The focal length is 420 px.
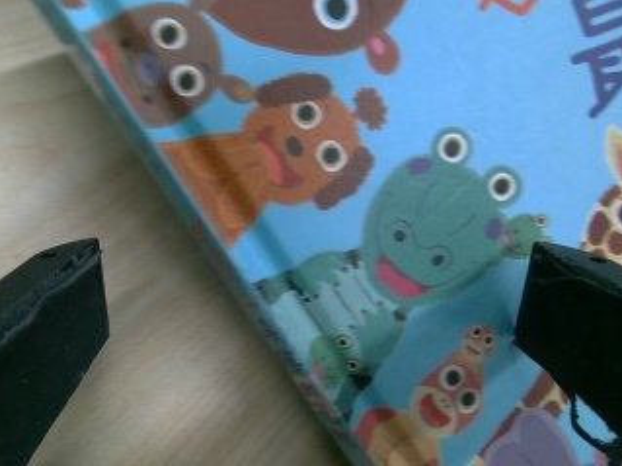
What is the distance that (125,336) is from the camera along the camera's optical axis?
10.4 centimetres

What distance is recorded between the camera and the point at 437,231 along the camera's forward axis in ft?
0.297

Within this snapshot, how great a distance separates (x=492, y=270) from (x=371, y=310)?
1.22 inches

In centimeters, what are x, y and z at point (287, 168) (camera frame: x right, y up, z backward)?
(-0.5, 1.4, -9.0)

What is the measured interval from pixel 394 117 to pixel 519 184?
1.27 inches

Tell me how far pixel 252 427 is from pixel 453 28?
10.7 centimetres

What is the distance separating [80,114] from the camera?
119 millimetres

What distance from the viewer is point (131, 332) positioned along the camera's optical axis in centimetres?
10.5

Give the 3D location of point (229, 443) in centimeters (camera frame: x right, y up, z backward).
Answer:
(-2.1, -5.4, -10.7)

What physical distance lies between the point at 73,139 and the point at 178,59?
5.1 cm

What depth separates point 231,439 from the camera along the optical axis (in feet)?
0.353

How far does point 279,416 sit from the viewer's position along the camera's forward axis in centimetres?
11.6

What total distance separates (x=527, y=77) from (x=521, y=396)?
0.231 ft

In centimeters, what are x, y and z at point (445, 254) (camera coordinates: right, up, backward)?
(2.8, -0.5, -9.2)

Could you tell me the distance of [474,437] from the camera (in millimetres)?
106

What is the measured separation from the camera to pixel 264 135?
9.0 cm

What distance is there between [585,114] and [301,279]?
74 millimetres

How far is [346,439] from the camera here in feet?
0.341
